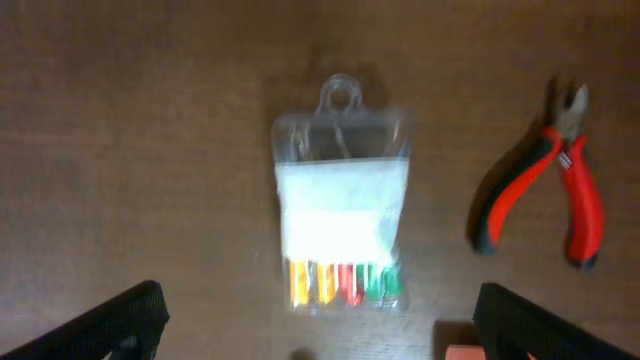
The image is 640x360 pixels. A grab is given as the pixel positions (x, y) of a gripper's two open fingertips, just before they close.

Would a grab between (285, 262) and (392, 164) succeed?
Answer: No

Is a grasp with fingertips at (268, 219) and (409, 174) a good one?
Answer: Yes

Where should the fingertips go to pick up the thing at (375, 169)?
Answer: [[263, 204], [412, 189]]

